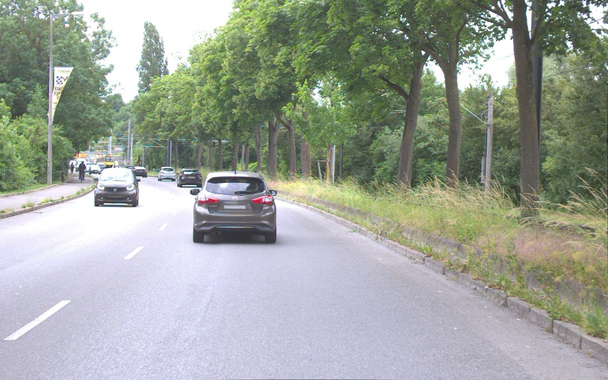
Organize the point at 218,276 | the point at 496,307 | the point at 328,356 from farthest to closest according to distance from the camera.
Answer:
the point at 218,276
the point at 496,307
the point at 328,356

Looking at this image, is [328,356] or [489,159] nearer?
[328,356]

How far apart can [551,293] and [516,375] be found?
3707 millimetres

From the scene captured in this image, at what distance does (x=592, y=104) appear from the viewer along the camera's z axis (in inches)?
2129

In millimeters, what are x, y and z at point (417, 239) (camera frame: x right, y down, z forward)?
(2394, 1090, 22438)

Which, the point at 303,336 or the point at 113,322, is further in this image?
the point at 113,322

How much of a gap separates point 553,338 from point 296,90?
5656cm

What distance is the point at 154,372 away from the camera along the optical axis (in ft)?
27.2

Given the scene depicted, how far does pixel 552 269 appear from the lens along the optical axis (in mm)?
12307

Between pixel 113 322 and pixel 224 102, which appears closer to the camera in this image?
pixel 113 322

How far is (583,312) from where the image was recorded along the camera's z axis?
10451 mm

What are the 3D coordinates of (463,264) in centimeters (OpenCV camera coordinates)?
(245, 118, 1647)

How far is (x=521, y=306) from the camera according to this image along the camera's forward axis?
12047 millimetres

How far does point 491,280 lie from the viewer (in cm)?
1394

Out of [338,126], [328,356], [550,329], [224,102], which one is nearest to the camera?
[328,356]

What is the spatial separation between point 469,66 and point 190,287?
68.8ft

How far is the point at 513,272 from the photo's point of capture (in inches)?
555

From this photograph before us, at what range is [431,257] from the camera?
1850 centimetres

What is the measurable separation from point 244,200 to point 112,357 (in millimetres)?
13072

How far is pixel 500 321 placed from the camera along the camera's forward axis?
1139 cm

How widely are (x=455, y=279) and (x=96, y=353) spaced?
25.9 ft

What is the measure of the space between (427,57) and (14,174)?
81.8ft

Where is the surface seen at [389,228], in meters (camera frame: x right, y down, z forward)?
(1.99, 0.97, 24.85)
